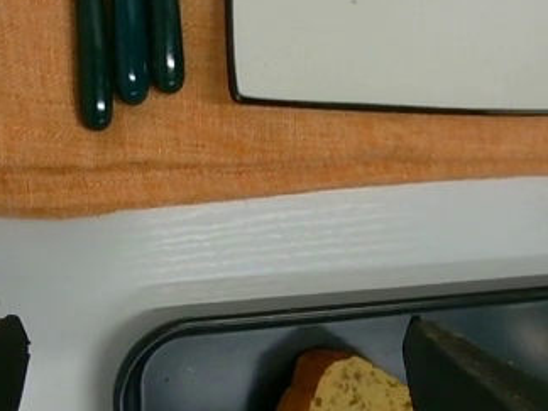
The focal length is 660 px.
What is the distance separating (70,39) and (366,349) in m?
0.218

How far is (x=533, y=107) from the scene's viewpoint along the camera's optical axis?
1.138 feet

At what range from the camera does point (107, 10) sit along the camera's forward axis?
279 millimetres

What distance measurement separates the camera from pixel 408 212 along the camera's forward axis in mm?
359

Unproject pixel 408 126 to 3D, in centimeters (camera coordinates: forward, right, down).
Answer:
(32.8, 6.5, -3.8)

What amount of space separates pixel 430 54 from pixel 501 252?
0.127m

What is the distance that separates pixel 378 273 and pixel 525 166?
100 millimetres

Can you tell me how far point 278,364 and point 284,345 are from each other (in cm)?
1.1

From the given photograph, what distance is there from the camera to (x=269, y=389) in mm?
346

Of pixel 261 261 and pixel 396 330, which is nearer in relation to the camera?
pixel 261 261

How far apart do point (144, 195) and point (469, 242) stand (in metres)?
0.187

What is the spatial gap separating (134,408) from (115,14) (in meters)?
0.182

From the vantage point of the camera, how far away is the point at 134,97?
28.2cm

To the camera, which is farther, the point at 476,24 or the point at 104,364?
the point at 476,24

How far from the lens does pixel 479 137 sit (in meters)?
0.345

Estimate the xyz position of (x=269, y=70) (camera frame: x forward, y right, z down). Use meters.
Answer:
(0.295, -0.002, -0.059)

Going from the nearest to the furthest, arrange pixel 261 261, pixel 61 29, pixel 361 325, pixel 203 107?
pixel 61 29 < pixel 203 107 < pixel 261 261 < pixel 361 325

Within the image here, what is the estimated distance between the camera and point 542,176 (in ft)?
1.268

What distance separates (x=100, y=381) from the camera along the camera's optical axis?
1.027ft

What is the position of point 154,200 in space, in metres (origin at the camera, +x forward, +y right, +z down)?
(0.302, -0.055, -0.002)

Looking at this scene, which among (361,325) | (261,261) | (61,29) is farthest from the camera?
(361,325)

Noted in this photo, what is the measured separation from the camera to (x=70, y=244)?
0.980 ft
